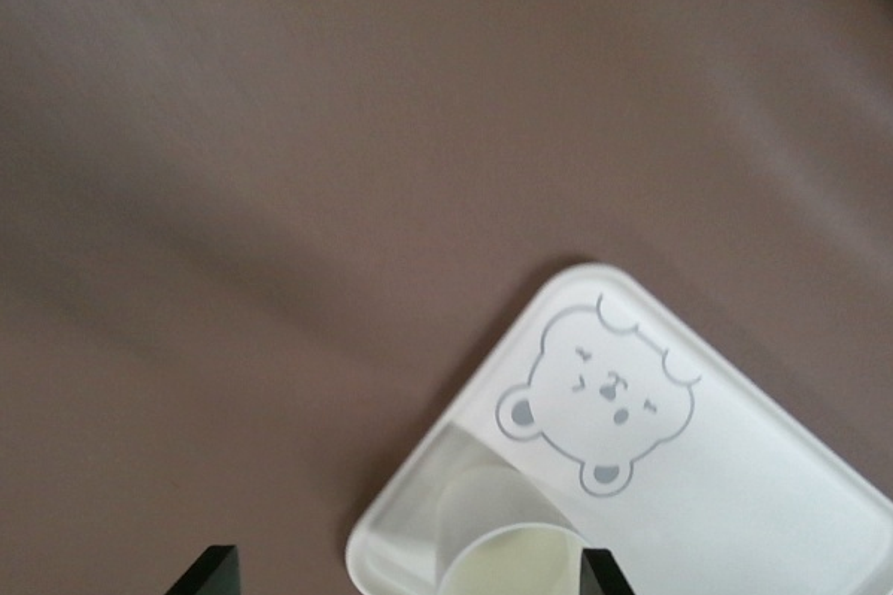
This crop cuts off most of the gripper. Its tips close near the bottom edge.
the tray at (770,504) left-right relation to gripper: Right.
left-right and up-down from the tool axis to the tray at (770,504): Right by 20.5 centimetres / down by 4.0 centimetres.
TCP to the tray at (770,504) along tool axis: 17.8 centimetres.
